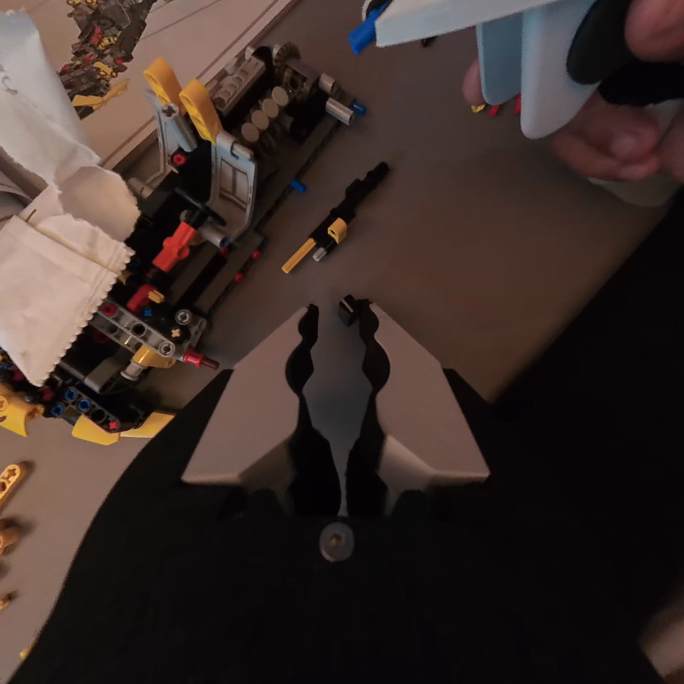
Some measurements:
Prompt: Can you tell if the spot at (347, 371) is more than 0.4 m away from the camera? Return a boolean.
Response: False

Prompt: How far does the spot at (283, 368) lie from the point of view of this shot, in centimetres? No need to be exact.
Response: 9 cm.

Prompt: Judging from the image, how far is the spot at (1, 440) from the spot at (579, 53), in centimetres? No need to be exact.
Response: 28 cm.

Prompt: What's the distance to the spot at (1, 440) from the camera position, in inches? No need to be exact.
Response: 6 in.

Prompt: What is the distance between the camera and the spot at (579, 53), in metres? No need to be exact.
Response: 0.08 m.

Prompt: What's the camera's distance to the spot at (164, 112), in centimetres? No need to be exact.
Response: 11 cm.

